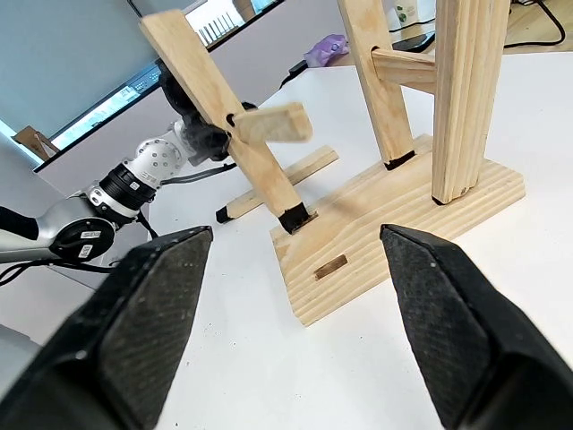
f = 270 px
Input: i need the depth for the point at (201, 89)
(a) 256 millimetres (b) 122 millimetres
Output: a
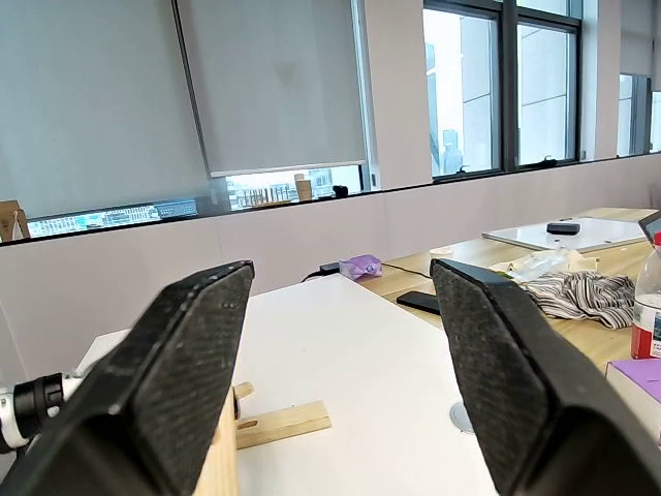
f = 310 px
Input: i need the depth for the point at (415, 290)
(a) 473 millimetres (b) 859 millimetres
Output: b
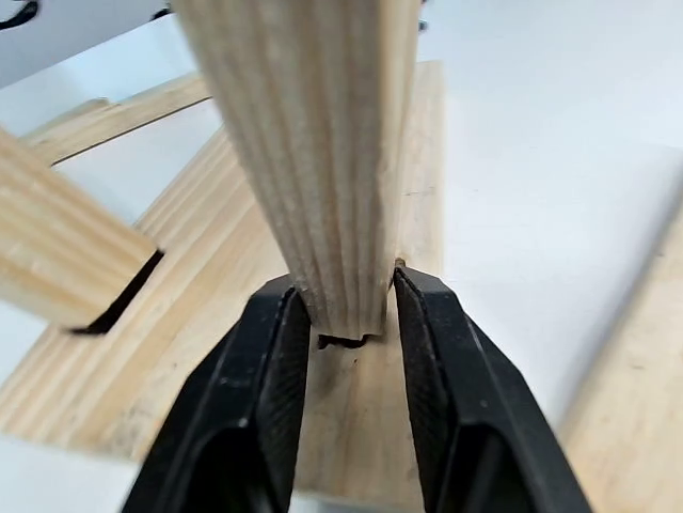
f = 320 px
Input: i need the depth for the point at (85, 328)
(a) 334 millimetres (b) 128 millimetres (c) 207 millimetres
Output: b
